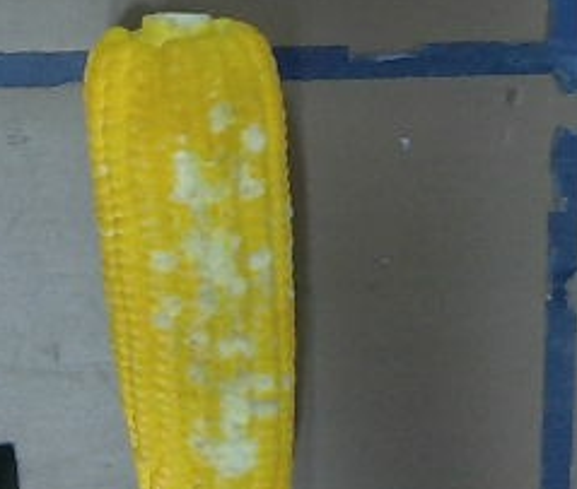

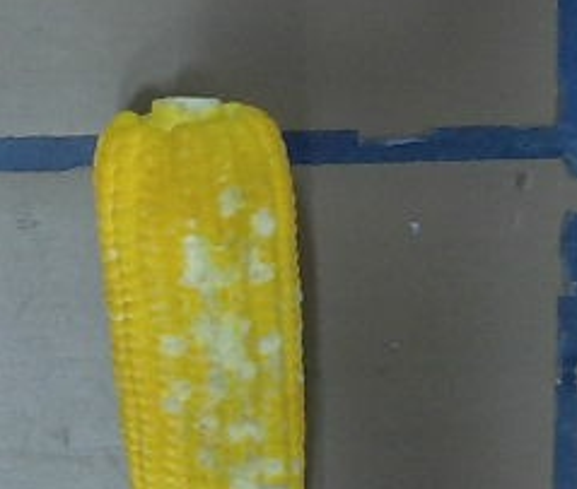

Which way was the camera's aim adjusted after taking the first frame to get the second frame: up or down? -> Up.
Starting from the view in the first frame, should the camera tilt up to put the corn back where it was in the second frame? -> Yes.
